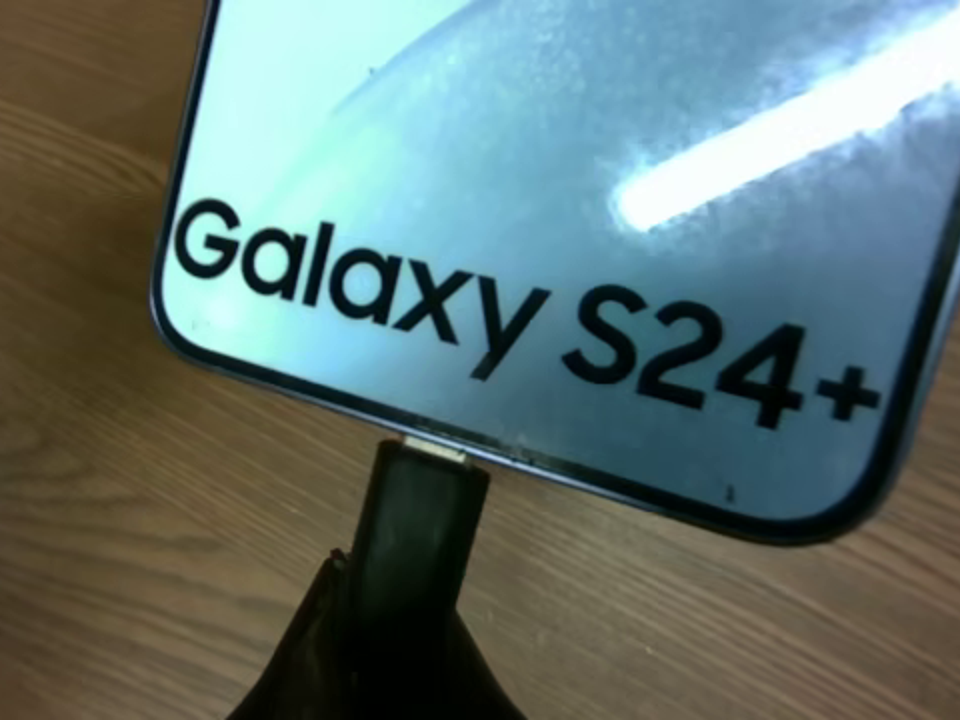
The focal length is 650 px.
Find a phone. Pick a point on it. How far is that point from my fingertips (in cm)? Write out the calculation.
Where the fingertips would meet: pixel (394, 595), depth ≈ 9.5 cm
Phone: pixel (569, 229), depth ≈ 5.8 cm
Forward = object depth − fingertip depth = 5.8 − 9.5 = -3.7 cm
Right of the fingertips ≈ 1.6 cm
Down from the fingertips ≈ -4.6 cm
Straight-line distance = √(forward² + right² + down²) = √((-3.7)² + 1.6² + (-4.6)²) = 6.1 cm
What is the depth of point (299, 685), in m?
0.061
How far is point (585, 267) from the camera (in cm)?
5.8
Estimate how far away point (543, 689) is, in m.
0.264
